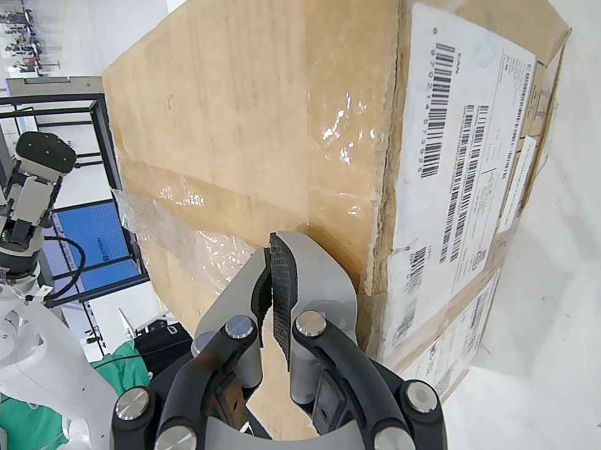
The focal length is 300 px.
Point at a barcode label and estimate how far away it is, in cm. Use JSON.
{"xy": [443, 54], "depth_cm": 6.8}
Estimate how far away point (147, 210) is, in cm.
26.8
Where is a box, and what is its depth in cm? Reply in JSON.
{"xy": [356, 90], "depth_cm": 7.0}
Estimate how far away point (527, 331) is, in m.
0.197
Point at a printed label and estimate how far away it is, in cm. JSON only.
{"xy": [470, 79], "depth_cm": 8.0}
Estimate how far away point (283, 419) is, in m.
0.179
